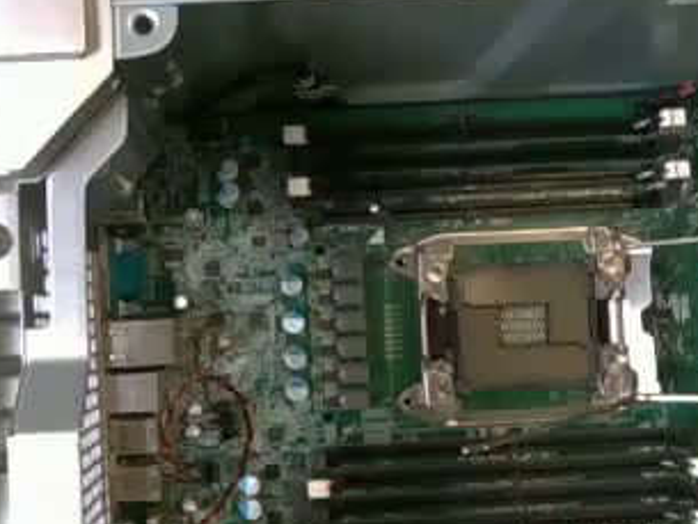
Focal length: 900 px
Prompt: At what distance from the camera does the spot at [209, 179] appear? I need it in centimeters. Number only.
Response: 36.3

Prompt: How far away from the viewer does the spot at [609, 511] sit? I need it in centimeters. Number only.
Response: 36.7

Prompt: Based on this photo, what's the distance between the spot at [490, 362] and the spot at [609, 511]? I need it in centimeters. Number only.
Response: 7.5

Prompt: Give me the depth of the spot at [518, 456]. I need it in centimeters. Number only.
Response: 36.5

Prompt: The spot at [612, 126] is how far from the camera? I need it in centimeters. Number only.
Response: 38.0

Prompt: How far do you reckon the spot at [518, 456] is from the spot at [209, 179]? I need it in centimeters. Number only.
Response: 16.6

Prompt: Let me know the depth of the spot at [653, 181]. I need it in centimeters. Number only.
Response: 37.2

